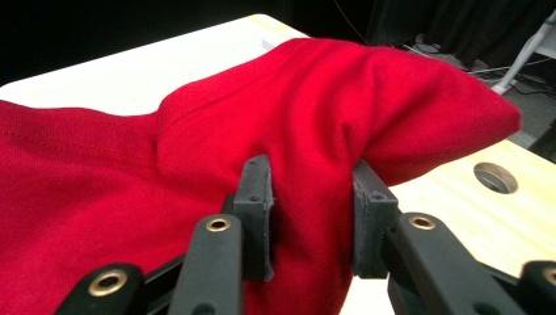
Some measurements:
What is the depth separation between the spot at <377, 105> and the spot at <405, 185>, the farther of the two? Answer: ~236 millimeters.
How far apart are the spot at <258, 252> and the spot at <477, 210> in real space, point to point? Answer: ~327 millimeters.
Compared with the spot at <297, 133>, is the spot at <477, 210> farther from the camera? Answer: Yes.
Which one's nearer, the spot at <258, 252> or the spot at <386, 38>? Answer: The spot at <258, 252>.
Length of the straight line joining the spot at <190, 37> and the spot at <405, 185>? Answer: ~454 millimeters.
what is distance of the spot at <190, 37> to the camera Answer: ~535 millimeters.
